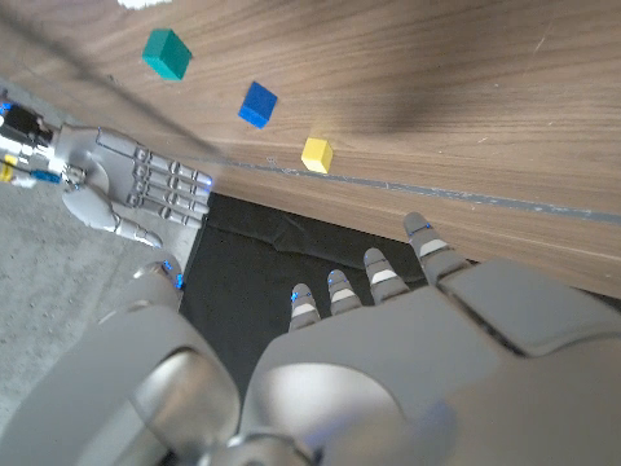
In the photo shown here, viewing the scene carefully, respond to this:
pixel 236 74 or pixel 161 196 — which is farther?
pixel 161 196

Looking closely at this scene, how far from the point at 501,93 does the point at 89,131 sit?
17.91 inches

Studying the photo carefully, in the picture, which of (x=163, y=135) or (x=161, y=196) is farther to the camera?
(x=163, y=135)

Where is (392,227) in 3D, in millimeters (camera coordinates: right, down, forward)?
(147, -9, 521)

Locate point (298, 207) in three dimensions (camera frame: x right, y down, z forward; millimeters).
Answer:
(-30, -55, 690)

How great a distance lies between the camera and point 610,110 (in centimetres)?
15.4

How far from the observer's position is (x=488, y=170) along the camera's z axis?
245 mm

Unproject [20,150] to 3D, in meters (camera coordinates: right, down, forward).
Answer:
(-0.320, -0.083, 0.312)

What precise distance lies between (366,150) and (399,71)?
113mm

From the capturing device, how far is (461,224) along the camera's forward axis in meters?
0.380

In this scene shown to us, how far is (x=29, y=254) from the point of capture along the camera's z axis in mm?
705

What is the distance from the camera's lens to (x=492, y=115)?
18.8 centimetres

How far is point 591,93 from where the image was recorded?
0.490 feet

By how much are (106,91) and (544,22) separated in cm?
54.2

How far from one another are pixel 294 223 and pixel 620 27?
0.665m

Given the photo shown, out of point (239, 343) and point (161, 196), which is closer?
point (161, 196)

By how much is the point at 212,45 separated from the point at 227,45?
0.052 ft

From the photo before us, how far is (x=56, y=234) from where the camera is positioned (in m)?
0.737

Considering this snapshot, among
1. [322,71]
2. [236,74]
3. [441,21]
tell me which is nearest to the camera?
[441,21]

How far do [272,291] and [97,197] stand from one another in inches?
17.71

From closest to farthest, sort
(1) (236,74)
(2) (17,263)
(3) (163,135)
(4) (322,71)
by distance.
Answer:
(4) (322,71) → (1) (236,74) → (3) (163,135) → (2) (17,263)

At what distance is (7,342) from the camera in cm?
69.6

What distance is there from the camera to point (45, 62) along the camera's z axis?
43.5 cm
